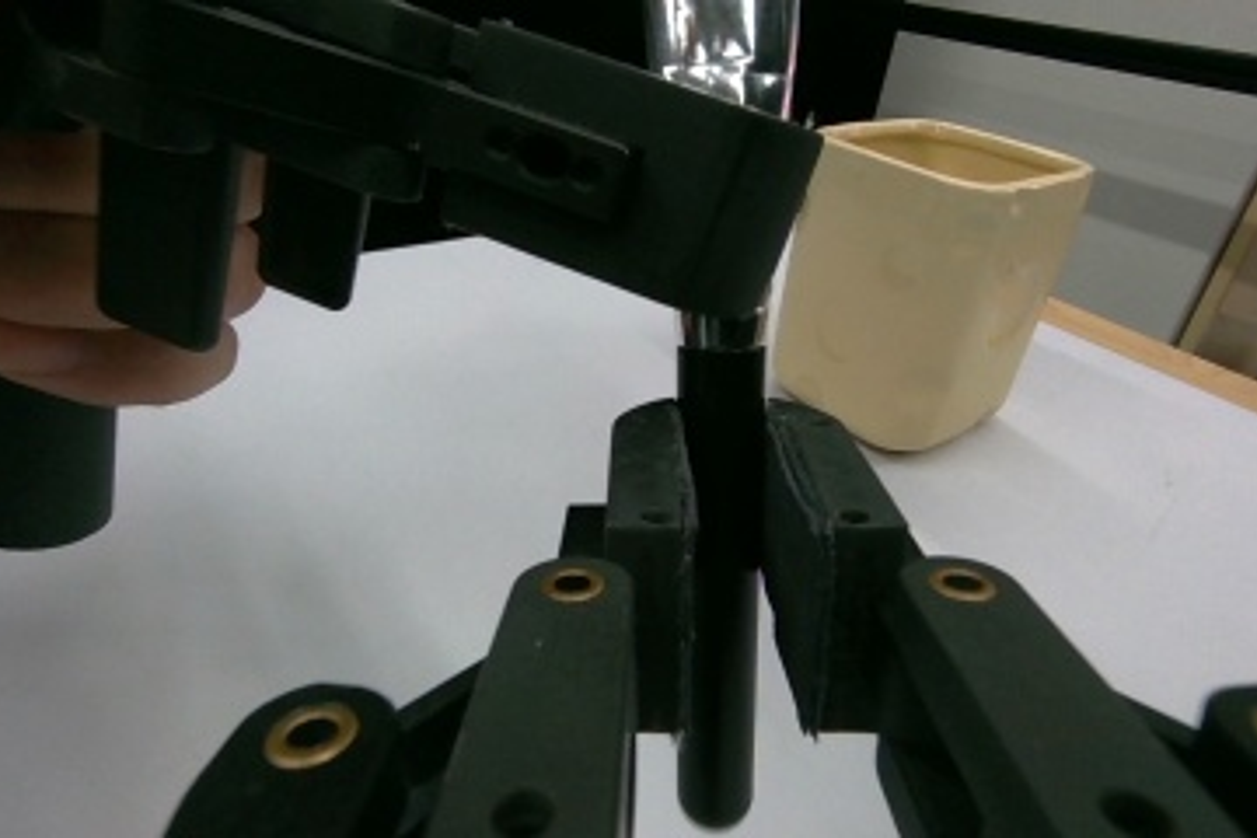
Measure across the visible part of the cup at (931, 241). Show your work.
Physical size ~ 13.4 cm
Endpoints: (873, 443), (965, 128)
Size in pixels = sqrt((965 - 873)**2 + (443 - 128)**2) = 328 px
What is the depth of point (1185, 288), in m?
1.285
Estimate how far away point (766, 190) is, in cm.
7.3
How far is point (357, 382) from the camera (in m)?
0.315
